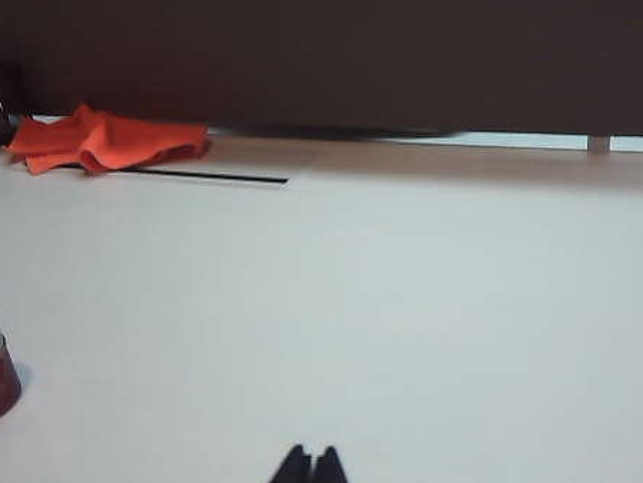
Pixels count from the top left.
### How much extra depth does the point at x=239, y=85 have over the point at x=109, y=469?
A) 284 mm B) 181 mm C) 445 mm
C

### How much larger is the depth of the point at x=83, y=70 than that of the point at x=467, y=364?
A) 1683 mm B) 497 mm C) 3097 mm D) 915 mm
B

### Estimate depth: the point at x=486, y=195.
A) 631 mm B) 2007 mm C) 1125 mm
A

### What's the distance between the point at x=585, y=172 and the point at x=467, y=364?
A) 336 mm B) 189 mm C) 598 mm D) 1064 mm
A

### What is the distance between the camera and the point at x=552, y=135?
A) 2544 mm B) 1380 mm C) 4689 mm D) 749 mm
D

### How far are the point at x=486, y=195 and the point at x=109, y=469 from each other?
A) 722 mm B) 414 mm
B

### Tell me how far into the scene the point at x=585, y=172 sits, measured from the camera.
A) 343 mm B) 654 mm
B

### Between the point at x=239, y=85 and the point at x=552, y=135, how far is it?
A) 388 mm B) 41 mm C) 87 mm D) 184 mm
A

